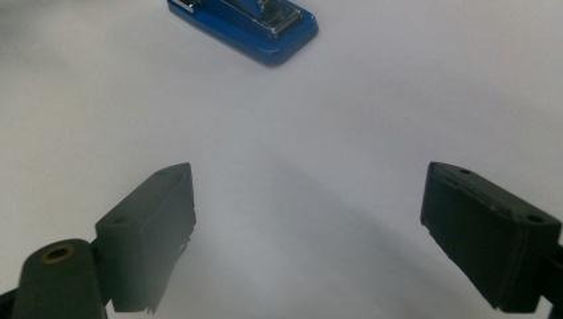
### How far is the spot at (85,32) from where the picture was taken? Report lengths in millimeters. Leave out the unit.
247

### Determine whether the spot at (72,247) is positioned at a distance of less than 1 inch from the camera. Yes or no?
No

